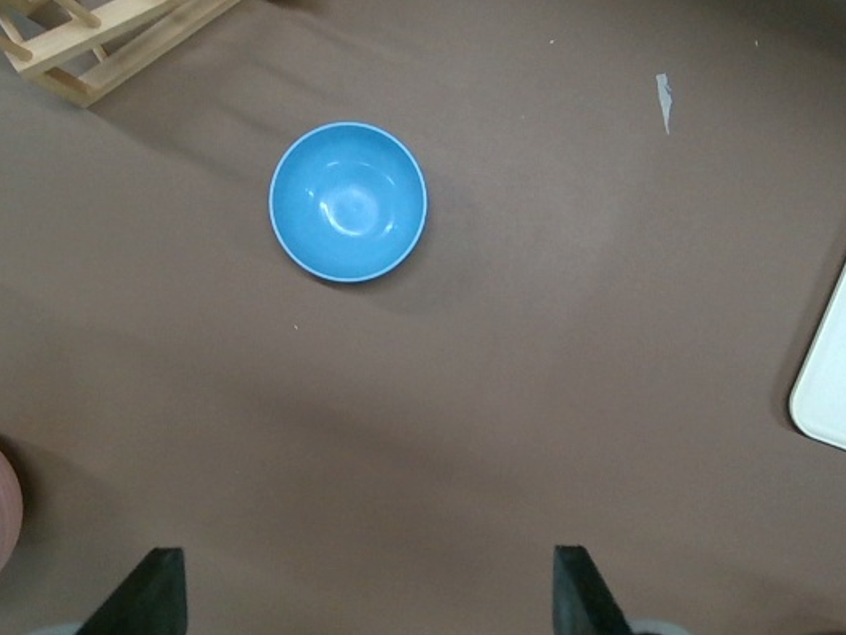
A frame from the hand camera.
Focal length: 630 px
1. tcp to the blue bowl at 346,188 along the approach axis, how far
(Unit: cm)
Roughly 41.2cm.
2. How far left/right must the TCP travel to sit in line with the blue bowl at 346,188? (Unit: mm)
Left 48mm.
